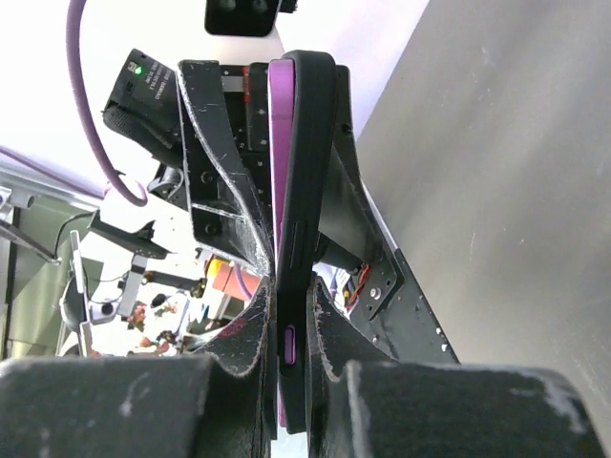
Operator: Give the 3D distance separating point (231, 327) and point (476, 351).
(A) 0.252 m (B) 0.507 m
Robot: A
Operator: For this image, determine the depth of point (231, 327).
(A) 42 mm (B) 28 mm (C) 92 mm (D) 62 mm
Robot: C
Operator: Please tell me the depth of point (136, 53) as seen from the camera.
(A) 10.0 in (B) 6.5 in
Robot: A
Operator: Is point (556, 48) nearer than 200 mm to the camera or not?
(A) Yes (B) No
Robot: B
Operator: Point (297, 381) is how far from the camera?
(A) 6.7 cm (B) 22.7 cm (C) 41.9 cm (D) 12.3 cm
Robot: D
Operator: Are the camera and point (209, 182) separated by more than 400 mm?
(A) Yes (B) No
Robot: B
